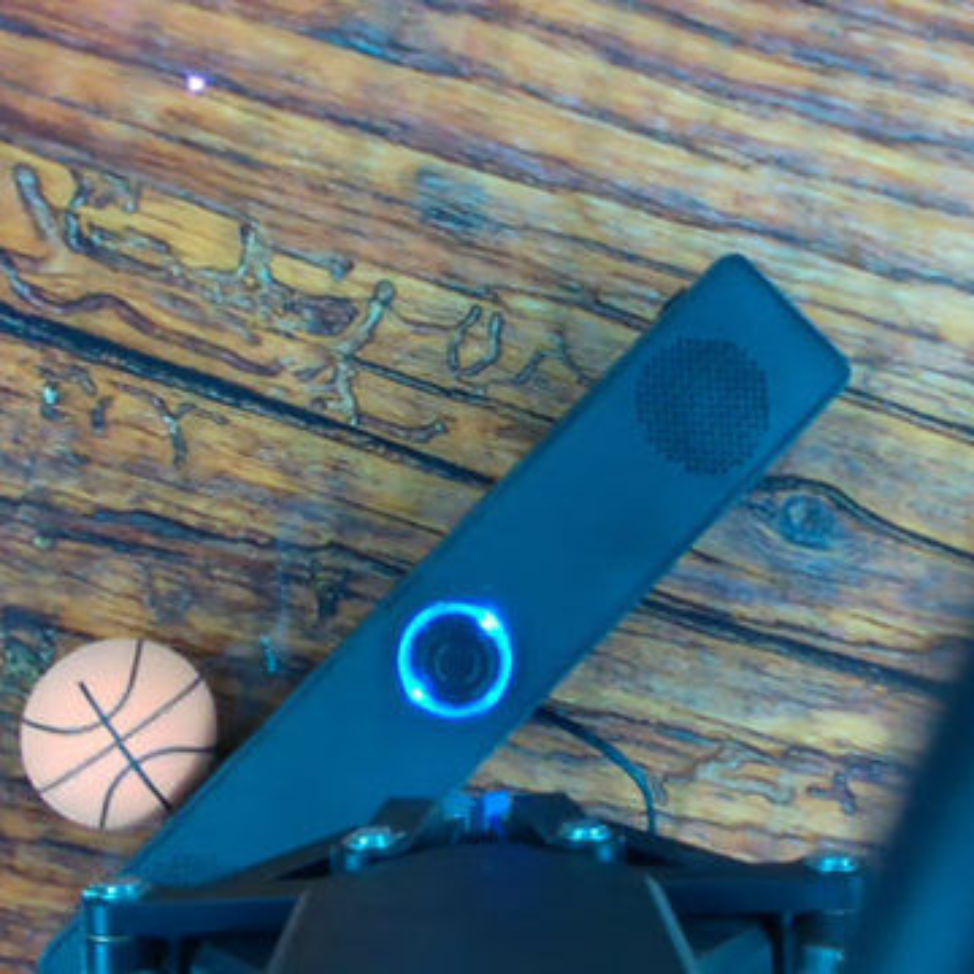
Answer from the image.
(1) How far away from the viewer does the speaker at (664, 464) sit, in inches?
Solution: 15.5 in.
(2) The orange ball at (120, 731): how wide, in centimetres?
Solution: 5.9 cm.
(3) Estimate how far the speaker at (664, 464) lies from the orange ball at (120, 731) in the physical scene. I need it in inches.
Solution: 7.5 in.
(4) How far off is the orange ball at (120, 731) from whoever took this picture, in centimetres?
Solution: 37.6 cm.
